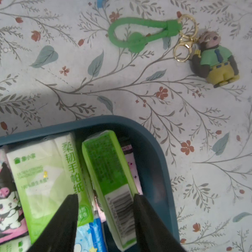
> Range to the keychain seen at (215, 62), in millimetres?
188 mm
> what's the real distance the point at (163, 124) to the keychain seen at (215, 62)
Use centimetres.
9.2 cm
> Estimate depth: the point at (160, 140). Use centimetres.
19.5 cm
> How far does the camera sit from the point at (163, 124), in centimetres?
19.5 cm
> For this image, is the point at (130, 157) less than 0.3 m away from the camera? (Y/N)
Y
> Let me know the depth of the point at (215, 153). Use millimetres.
215 mm
